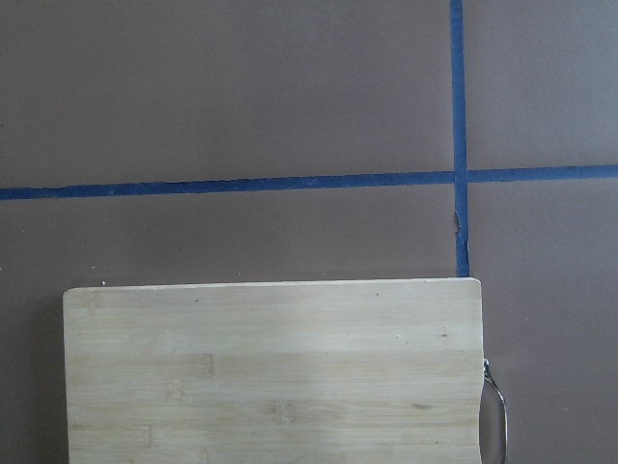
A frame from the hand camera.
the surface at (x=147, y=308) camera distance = 36 centimeters
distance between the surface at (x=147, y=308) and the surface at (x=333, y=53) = 26 centimeters
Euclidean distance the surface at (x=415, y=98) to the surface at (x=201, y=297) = 24 centimeters
